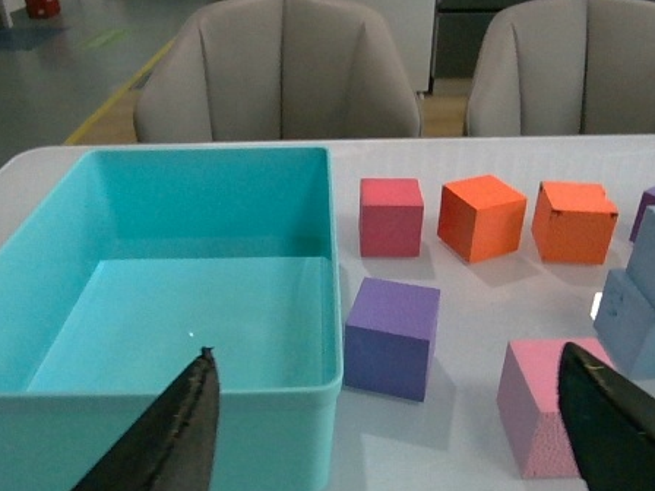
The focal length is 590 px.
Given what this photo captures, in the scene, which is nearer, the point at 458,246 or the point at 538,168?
the point at 458,246

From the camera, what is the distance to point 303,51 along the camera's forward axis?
1.011m

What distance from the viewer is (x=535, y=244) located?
0.595 meters

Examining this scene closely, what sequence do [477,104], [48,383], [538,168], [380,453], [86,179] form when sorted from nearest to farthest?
[380,453] < [48,383] < [86,179] < [538,168] < [477,104]

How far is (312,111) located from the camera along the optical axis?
103.3 centimetres

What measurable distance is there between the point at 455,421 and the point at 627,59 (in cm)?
91.0

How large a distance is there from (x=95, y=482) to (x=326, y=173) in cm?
48.8

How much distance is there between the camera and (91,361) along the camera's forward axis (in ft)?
1.508

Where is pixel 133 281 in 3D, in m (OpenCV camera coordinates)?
(-0.184, 0.034, 0.551)

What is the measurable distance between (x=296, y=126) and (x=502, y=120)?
1.183 ft

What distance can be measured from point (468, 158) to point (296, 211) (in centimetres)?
31.3

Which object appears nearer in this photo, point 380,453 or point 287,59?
point 380,453

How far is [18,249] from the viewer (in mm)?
425

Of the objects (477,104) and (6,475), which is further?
(477,104)

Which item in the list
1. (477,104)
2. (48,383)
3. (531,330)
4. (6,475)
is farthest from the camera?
(477,104)

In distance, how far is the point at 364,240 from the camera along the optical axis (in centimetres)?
57.5

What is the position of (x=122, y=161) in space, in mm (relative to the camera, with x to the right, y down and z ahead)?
(-202, -83, 565)

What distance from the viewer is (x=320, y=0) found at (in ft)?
3.340

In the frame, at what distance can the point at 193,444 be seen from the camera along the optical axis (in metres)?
0.085

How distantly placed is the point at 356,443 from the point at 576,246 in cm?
30.4

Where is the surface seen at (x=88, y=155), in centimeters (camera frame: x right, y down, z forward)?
(-22.8, -8.6, 54.9)

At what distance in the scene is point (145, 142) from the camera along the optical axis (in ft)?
3.110
